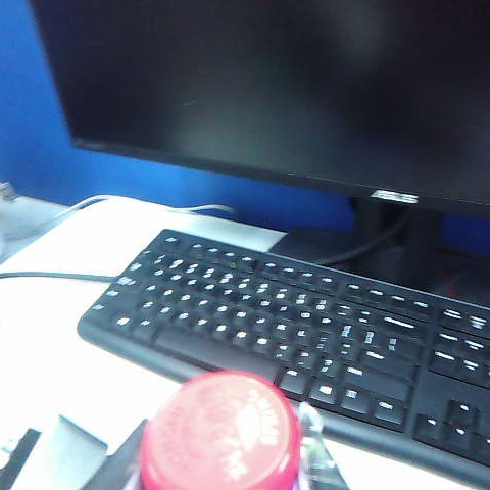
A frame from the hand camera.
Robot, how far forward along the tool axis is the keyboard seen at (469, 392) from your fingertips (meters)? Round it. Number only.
0.17
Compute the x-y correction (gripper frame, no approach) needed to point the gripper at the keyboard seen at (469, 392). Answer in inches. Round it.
6 to the right; 7 down
